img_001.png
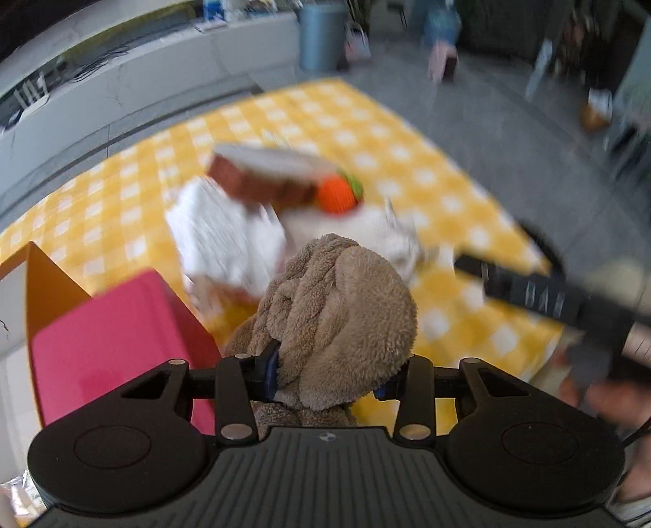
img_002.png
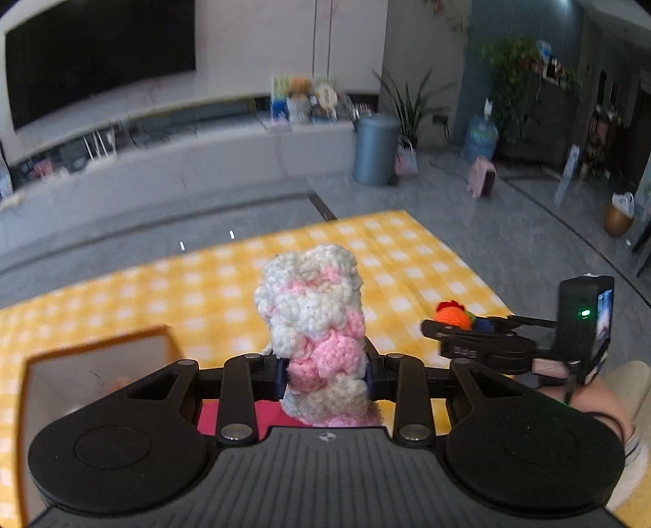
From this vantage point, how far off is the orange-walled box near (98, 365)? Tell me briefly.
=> Looks like 26cm.
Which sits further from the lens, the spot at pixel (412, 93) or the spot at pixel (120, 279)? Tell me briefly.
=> The spot at pixel (412, 93) sits farther back.
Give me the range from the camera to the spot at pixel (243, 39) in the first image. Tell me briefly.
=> About 115cm from the camera.
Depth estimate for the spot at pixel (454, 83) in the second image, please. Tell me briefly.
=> Roughly 188cm from the viewpoint.
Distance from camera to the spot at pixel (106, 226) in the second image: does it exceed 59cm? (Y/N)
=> Y
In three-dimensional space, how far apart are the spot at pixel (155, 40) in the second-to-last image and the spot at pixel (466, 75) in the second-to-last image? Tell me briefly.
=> It's about 188cm.
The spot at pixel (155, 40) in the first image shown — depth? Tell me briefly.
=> 103cm or so.
